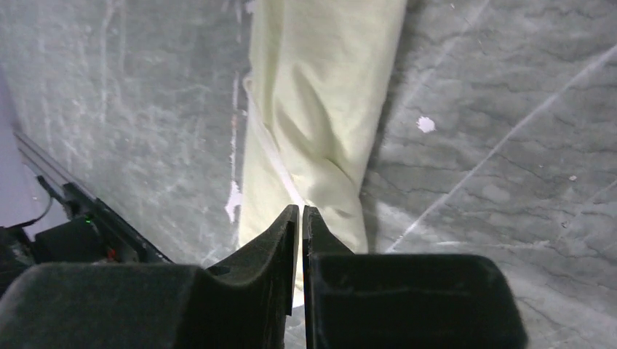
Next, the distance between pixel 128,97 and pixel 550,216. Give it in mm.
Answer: As the crow flies, pixel 128,97 to pixel 550,216 is 312 millimetres.
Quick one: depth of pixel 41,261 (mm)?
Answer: Seen from the camera, pixel 41,261 lies at a depth of 356 millimetres.
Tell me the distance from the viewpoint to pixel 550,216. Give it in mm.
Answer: From the viewpoint of this photo, pixel 550,216 is 120 millimetres away.
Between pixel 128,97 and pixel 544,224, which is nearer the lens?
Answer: Checking pixel 544,224 against pixel 128,97, the one with less depth is pixel 544,224.
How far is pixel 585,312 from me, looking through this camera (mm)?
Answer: Measured from the camera, pixel 585,312 is 123 millimetres away.
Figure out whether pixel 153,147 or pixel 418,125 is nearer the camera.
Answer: Between pixel 418,125 and pixel 153,147, the one that comes first in depth is pixel 418,125.
